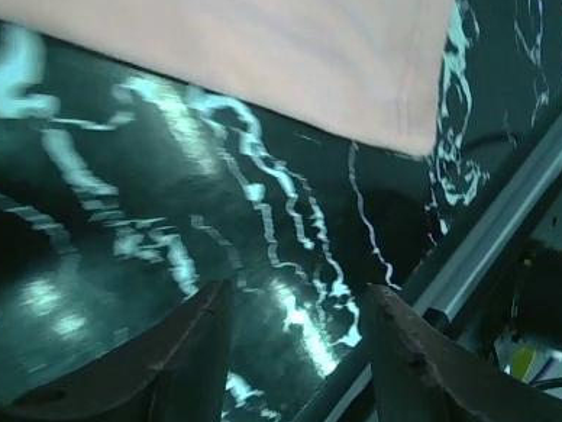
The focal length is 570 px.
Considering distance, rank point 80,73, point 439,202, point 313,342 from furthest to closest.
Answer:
point 439,202
point 313,342
point 80,73

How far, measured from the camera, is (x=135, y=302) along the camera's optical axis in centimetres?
19.0

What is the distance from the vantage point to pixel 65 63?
0.535 feet

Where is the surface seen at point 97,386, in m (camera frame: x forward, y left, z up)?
(0.080, 0.026, -0.025)

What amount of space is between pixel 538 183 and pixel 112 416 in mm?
368

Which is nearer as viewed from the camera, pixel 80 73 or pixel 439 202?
pixel 80 73

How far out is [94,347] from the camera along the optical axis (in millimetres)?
182

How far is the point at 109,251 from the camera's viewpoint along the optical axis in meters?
0.181

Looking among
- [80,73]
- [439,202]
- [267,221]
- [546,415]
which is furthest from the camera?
[439,202]

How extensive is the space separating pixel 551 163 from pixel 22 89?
13.56 inches

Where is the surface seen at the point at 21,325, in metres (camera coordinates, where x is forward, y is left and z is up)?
(0.166, 0.076, -0.033)

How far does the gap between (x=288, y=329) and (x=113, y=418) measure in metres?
0.179

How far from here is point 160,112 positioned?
0.185 metres

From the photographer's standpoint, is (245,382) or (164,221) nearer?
(164,221)

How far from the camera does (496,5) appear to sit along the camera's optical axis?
30.5 centimetres

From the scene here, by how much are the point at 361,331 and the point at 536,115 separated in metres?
0.194

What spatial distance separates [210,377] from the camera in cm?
12.4

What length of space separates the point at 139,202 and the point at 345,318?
12.2cm

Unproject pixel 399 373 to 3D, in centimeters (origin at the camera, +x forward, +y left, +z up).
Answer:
(10.4, -2.2, -3.0)

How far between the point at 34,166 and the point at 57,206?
0.014 metres

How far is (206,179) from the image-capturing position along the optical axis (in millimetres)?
200

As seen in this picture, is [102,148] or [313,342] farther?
[313,342]

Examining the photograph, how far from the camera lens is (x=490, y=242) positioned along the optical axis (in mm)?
347
